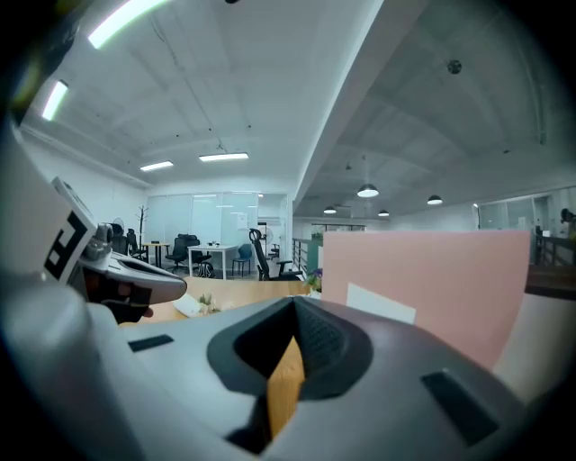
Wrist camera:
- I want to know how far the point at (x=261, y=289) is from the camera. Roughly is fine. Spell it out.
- Seventy centimetres
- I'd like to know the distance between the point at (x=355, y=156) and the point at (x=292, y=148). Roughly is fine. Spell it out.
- One hundred eighty-five centimetres
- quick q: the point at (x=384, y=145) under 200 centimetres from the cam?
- No
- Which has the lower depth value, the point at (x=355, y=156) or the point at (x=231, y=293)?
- The point at (x=231, y=293)
